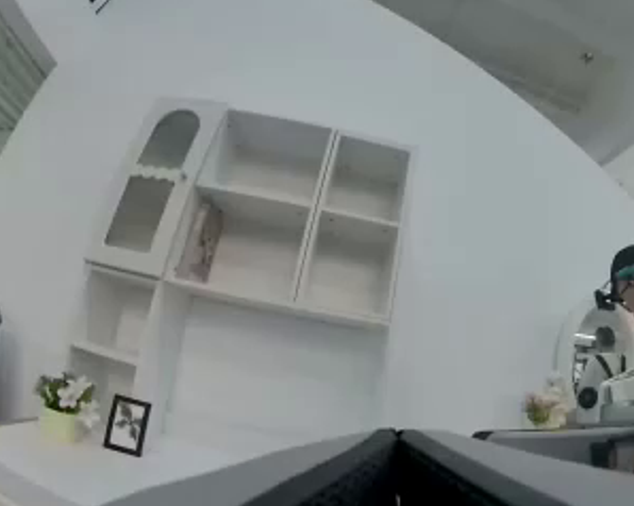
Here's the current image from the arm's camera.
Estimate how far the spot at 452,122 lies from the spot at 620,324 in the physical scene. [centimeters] 132.7 centimeters
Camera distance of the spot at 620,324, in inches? 42.7 inches
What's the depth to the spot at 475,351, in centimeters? 110.8 centimeters
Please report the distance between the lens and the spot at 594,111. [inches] 147.4 inches
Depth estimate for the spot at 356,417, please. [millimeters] 1055 millimeters
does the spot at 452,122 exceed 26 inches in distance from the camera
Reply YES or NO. YES
